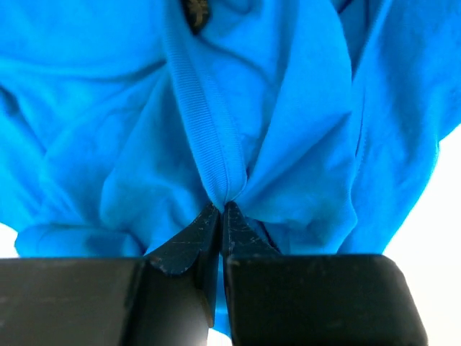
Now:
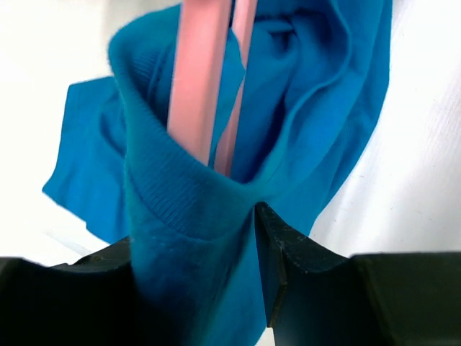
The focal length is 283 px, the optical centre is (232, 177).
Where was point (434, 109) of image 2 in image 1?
out of view
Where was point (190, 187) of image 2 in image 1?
moved
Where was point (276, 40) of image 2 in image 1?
out of view
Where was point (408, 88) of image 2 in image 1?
out of view
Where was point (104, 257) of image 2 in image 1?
on the gripper
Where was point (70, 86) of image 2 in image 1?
out of view
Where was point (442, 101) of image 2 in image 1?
out of view
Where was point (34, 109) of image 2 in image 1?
out of view
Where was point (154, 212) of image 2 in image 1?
moved
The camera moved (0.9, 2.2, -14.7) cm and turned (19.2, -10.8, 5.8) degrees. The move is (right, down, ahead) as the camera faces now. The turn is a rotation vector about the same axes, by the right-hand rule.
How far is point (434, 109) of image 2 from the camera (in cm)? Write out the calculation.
Match in image 1: out of view, so can't triangulate
Estimated depth: about 23.9 cm
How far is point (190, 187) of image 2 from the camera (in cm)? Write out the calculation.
Match in image 1: it moved, so can't triangulate
Estimated depth: about 7.4 cm
